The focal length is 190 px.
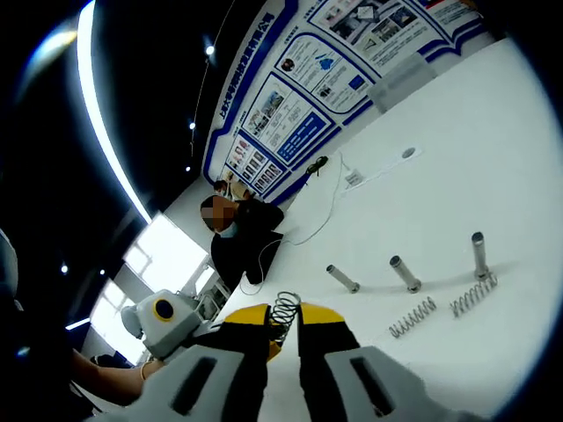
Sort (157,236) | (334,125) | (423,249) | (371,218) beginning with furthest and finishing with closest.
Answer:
(157,236) → (334,125) → (371,218) → (423,249)

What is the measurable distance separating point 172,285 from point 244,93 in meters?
4.444

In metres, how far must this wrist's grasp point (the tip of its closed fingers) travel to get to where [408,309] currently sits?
0.133

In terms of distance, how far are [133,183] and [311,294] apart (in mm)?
4036

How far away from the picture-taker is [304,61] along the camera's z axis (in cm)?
155.4

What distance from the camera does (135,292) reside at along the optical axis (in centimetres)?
316.1

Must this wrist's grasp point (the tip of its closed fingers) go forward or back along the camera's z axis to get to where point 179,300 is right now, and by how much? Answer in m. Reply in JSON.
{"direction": "forward", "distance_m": 0.053}

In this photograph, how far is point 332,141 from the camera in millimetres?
2301

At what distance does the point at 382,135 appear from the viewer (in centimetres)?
56.5

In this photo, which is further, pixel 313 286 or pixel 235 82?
pixel 235 82

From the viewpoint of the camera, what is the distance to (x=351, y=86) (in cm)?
157.0

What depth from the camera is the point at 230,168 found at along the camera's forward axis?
12.783 feet

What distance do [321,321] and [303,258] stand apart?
37.2 cm

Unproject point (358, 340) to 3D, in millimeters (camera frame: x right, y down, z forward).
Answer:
(86, 143, 167)

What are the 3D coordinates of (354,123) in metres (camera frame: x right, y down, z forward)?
(0.842, -1.143, 1.930)

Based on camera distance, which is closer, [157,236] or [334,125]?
[334,125]

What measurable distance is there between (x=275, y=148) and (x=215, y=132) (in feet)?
4.497

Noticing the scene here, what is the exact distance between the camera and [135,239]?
3.544 metres

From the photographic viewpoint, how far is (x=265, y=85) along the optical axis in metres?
2.024

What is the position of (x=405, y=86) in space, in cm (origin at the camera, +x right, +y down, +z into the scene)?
(60.8, -65.8, 60.0)

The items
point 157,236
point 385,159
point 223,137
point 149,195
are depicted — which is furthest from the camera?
point 157,236

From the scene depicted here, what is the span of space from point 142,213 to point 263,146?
2.794 meters

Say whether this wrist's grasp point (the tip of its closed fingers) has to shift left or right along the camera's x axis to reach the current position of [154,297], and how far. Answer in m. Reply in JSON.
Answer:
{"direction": "left", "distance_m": 0.147}

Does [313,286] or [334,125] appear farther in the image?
[334,125]

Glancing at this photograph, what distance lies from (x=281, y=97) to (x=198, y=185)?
12.249 ft

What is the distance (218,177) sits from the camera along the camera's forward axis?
442.4 centimetres

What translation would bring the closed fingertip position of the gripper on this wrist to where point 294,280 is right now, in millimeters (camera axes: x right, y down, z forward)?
(17, 82, 276)
